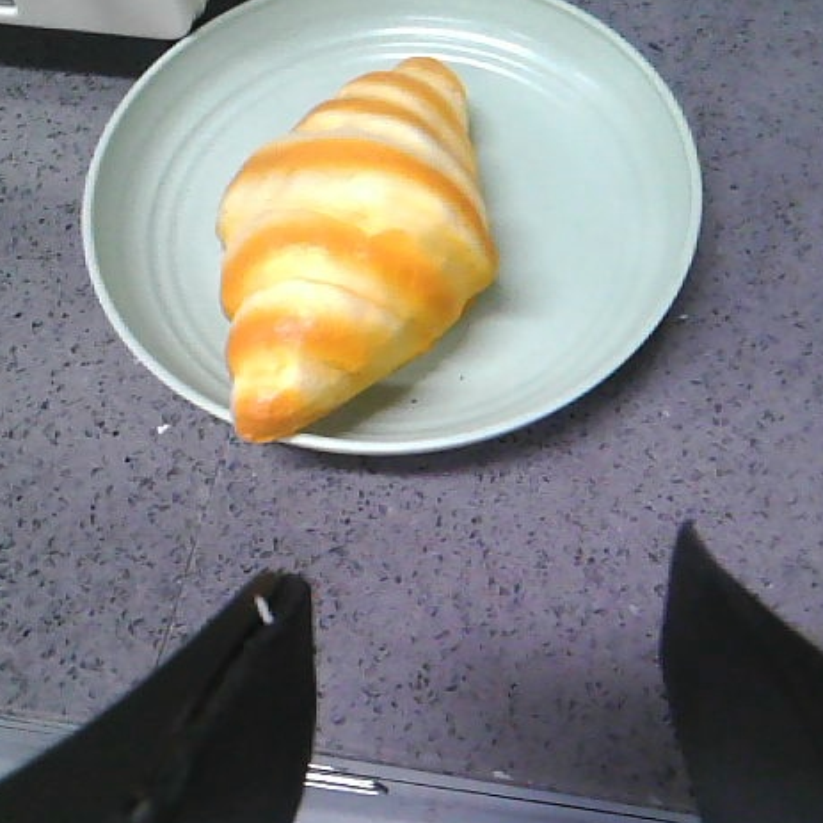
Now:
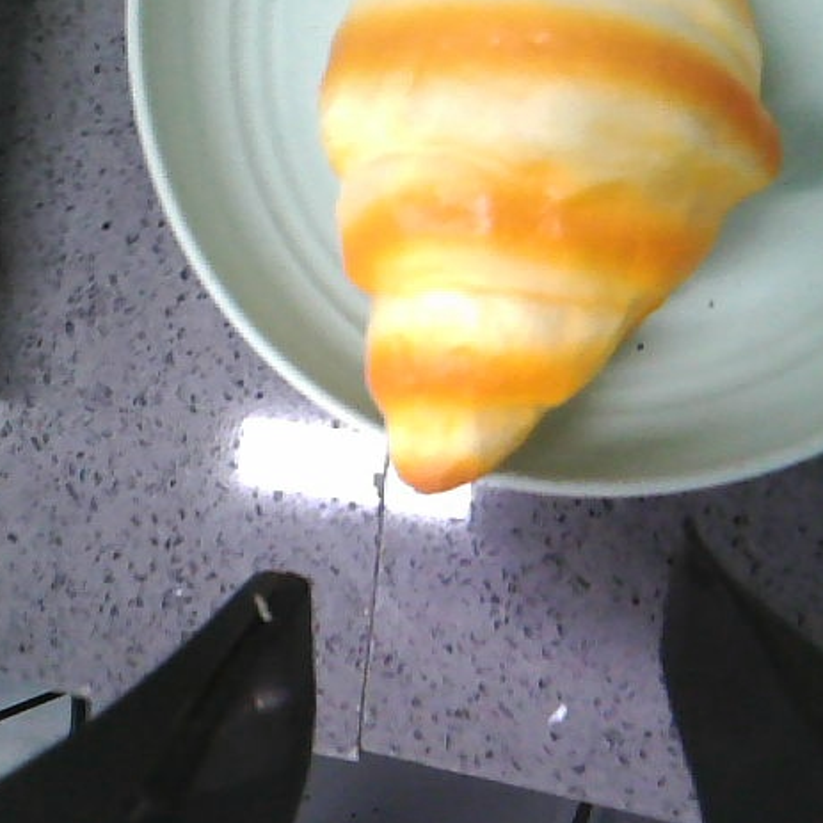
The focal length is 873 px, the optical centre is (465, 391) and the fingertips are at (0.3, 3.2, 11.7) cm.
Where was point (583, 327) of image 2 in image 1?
[376, 317]
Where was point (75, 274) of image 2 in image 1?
out of view
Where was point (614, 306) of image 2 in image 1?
[396, 314]
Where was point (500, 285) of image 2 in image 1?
[328, 280]
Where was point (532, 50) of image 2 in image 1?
[358, 158]
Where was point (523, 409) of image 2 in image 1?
[333, 368]
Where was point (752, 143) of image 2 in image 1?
[478, 233]
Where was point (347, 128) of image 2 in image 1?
[239, 204]
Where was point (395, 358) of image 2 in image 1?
[250, 324]
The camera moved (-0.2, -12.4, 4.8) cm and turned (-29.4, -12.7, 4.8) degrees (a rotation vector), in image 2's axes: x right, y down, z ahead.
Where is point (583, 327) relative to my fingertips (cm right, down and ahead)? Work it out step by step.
In image 1: (376, 317)
Lens distortion: small
Without the rotation = (376, 317) rotated by (29.4, 12.7, -4.8) degrees = (548, -204)
Parallax in y = -204 - 327 = -531 px
Pixels from centre = -204 - 391 = -595 px
Depth = (focal length × move down - pixels from centre × move ahead) / parallax = (873 × (-12.4) - (-595) × 4.8) / (-531) = (-10825.2 - (-2856)) / (-531) = -7969.2 / (-531) = 15.0 cm
Right of the camera = (x - centre x) × depth / focal length = (583 - 465) × 15.0 / 873 = 2.0 cm
Down from the camera = (y - centre y) × depth / focal length = (327 - 391) × 15.0 / 873 = -1.1 cm
From the fingertips = (right, down, depth) - fingertips = (2.0, -1.1, 15.0) - (0.3, 3.2, 11.7) = (1.7, -4.3, 3.3) cm
If I closed now, would that point be between the fingertips? no
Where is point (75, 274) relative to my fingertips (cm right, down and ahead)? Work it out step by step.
In image 1: out of view, so can't triangulate
Depth ≈ 23.0 cm
Right of the camera = (x - centre x) × depth / focal length = (75 - 465) × 23.0 / 873 = -10.3 cm
Down from the camera = (y - centre y) × depth / focal length = (274 - 391) × 23.0 / 873 = -3.1 cm
From the fingertips = (right, down, depth) - fingertips = (-10.3, -3.1, 23.0) - (0.3, 3.2, 11.7) = (-10.6, -6.3, 11.3) cm
If I closed now, would that point be between the fingertips? no
